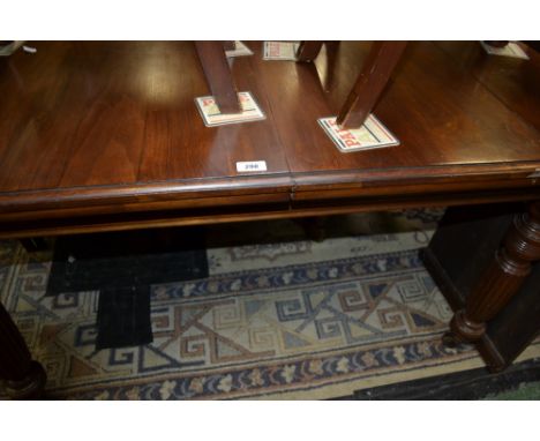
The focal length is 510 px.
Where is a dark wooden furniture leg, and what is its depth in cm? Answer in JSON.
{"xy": [370, 83], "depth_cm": 73.5}
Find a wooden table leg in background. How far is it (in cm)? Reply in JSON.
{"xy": [218, 75], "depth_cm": 74.6}
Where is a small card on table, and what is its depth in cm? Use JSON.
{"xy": [359, 135], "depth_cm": 75.8}
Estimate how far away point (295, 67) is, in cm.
90.7
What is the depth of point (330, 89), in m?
0.856
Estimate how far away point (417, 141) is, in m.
0.760
